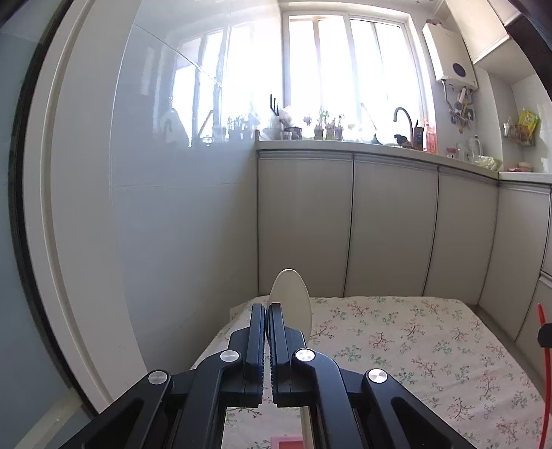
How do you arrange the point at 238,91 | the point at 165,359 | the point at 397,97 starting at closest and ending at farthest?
the point at 165,359
the point at 238,91
the point at 397,97

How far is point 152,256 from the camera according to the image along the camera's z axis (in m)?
0.368

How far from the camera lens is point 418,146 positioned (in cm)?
129.7

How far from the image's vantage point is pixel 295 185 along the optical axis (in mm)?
962

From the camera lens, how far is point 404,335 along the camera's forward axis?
14.76 inches

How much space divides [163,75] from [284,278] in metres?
0.443

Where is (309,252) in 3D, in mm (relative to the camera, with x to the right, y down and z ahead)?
(144, 119, 991)

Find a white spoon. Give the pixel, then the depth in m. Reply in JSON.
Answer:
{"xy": [292, 299], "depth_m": 0.133}

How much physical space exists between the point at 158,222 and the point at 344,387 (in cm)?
40.7

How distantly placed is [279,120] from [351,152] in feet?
2.249

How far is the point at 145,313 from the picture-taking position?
1.112 feet

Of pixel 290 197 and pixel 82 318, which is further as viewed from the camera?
pixel 290 197

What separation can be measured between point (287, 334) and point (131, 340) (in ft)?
0.538

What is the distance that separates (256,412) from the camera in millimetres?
222

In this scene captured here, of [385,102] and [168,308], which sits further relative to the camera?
[385,102]

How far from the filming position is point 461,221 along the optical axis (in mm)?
824

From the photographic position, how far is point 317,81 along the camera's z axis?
1.488m

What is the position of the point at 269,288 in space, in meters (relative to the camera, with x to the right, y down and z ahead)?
(-0.030, 0.297, 1.060)
